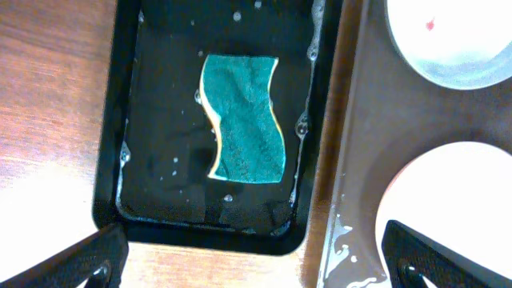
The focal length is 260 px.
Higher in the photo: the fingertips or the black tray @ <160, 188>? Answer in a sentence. The black tray @ <160, 188> is higher in the photo.
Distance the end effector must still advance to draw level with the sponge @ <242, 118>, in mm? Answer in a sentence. The forward offset of the sponge @ <242, 118> from the gripper's fingertips along the tool axis is 171mm.
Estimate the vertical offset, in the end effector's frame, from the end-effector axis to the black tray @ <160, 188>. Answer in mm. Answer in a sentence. The gripper's vertical error to the black tray @ <160, 188>, expressed in its own frame, is 80mm down.
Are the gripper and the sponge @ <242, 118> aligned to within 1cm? no
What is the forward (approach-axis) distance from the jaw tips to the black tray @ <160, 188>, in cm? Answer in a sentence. Moving straight along its axis, the tool tip reaches the level of the black tray @ <160, 188> after 14.1cm.
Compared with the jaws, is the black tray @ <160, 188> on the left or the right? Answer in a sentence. Aligning the TCP with the black tray @ <160, 188> requires a shift to the left.
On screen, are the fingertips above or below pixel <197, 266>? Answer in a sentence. The fingertips appear above pixel <197, 266> in the picture.
